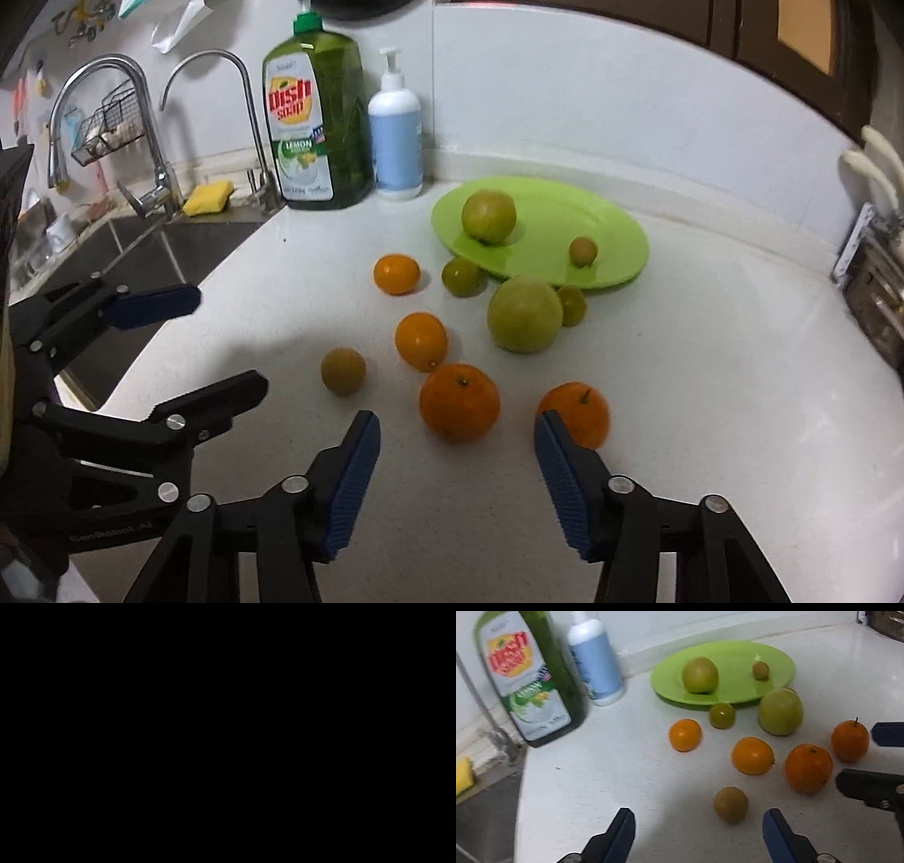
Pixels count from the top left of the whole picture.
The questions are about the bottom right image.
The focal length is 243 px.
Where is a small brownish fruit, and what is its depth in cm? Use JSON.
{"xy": [730, 804], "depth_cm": 17.5}
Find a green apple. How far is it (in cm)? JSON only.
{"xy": [700, 674], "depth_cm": 29.5}
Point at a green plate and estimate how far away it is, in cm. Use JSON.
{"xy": [733, 661], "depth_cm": 39.0}
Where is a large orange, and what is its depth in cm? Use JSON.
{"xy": [807, 768], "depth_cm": 17.6}
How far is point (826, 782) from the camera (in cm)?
18.0
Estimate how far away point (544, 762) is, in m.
0.28
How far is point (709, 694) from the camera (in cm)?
31.3
